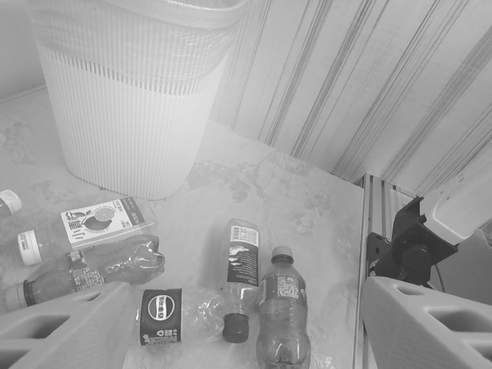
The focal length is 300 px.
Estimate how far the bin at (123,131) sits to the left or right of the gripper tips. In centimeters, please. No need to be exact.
Measured left/right from the fingertips, the bin at (123,131) sits 16 centimetres to the left.

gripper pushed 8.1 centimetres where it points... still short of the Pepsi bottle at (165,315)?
Yes

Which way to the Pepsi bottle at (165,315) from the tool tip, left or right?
From the hand's current position, the Pepsi bottle at (165,315) is to the left.

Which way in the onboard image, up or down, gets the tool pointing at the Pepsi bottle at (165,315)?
In the wrist camera image, pointing straight at the Pepsi bottle at (165,315) requires the gripper to move down.

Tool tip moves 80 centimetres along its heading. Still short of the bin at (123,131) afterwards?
No

